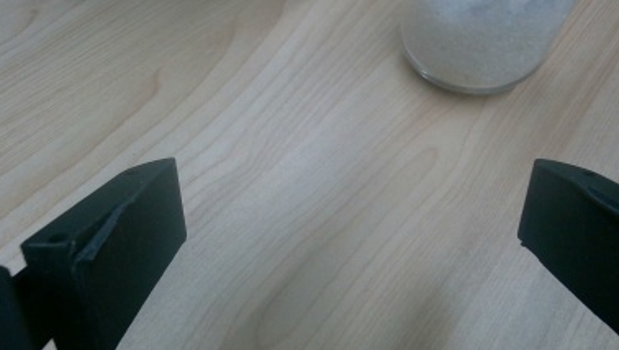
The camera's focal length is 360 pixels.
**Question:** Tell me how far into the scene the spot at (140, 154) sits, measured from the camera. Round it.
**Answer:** 16 cm

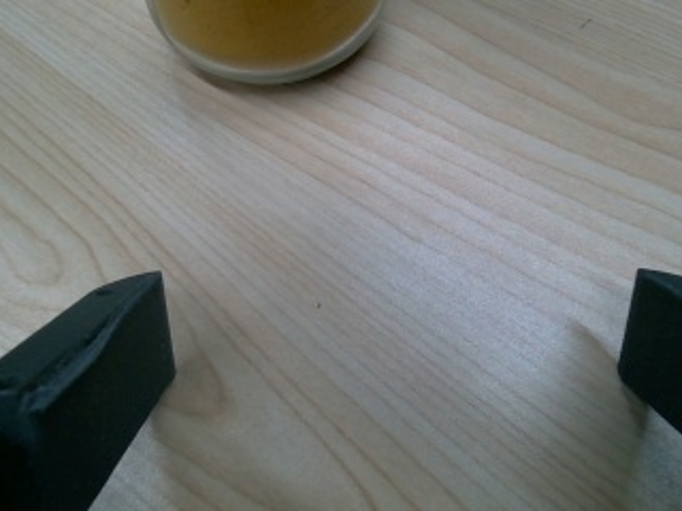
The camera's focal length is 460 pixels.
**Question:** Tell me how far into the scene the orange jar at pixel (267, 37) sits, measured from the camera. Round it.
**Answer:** 11 cm

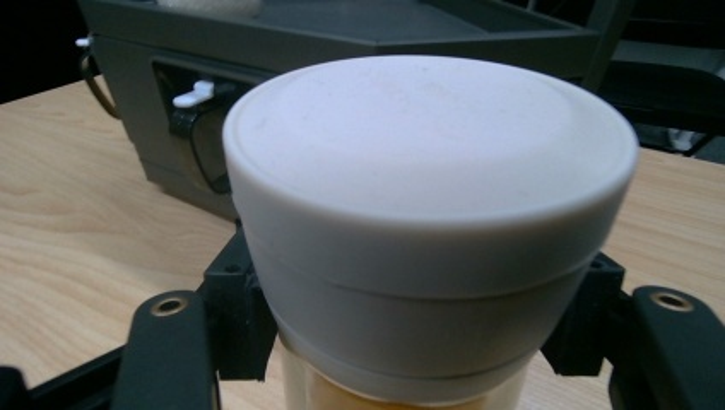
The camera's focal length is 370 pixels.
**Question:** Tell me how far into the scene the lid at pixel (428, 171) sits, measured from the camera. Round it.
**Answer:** 5 cm

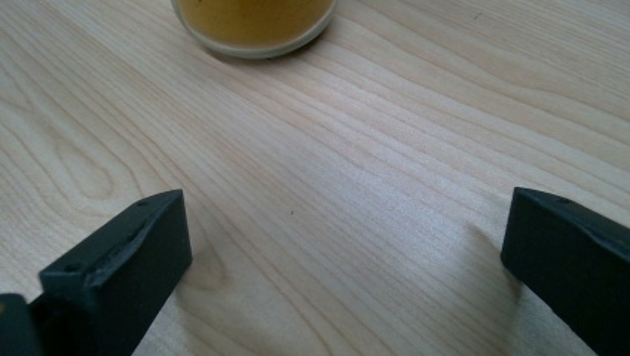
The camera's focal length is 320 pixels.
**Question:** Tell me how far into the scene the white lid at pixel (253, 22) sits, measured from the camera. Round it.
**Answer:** 10 cm

